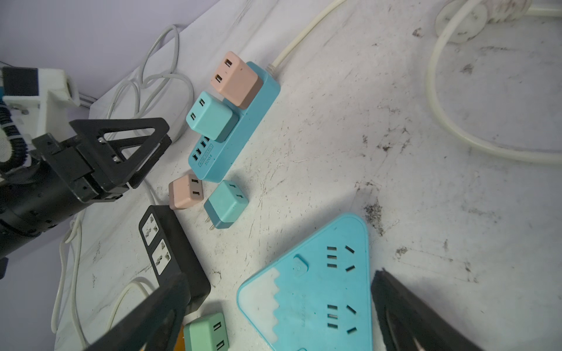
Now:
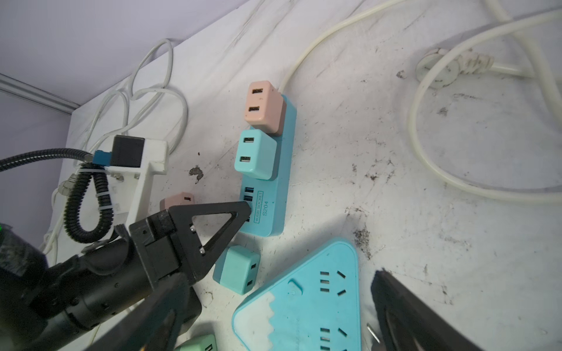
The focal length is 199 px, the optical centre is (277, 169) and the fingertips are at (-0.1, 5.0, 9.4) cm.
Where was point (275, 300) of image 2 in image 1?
[280, 276]
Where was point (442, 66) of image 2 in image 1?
[466, 12]
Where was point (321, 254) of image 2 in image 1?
[328, 229]
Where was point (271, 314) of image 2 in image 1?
[276, 290]
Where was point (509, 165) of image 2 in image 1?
[548, 124]
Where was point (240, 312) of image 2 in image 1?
[245, 288]
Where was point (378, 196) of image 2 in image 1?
[391, 168]
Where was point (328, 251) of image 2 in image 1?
[336, 225]
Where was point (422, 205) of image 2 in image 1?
[441, 175]
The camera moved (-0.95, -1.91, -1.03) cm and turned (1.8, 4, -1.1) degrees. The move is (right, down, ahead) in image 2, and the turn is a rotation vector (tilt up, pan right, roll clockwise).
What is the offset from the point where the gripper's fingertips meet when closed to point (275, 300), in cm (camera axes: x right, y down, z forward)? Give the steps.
In image 1: (280, 276)
Lens distortion: small, but non-square pixels can throw off triangulation
Estimated depth ~ 18.3 cm
Right of the camera ~ -0.1 cm
Down from the camera ~ 11.3 cm
Offset = (right, down, depth) - fingertips = (-0.1, 11.3, 18.3) - (-0.1, 5.0, 9.4) = (0.0, 6.3, 8.9) cm
If I closed now, would that point be between the fingertips? no
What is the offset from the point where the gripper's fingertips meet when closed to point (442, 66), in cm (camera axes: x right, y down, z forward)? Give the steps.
In image 1: (466, 12)
Lens distortion: small
With the camera's turn undone = (466, 12) rotated by (-1.8, -4, 1.1) degrees = (440, 34)
Parallax in y = 34 - 66 = -32 px
Pixels from centre = 34 - 169 = -135 px
Depth = (focal length * move down - pixels from centre * move ahead) / parallax = (199 * (-1.91) - (-135) * (-1.03)) / (-32) = (-380.09 - 139.05) / (-32) = -519.14 / (-32) = 16.2 cm
Right of the camera ~ 13.5 cm
Down from the camera ~ -7.9 cm
Offset = (right, down, depth) - fingertips = (13.5, -7.9, 16.2) - (-0.1, 5.0, 9.4) = (13.6, -12.9, 6.8) cm
If I closed now, would that point be between the fingertips? no
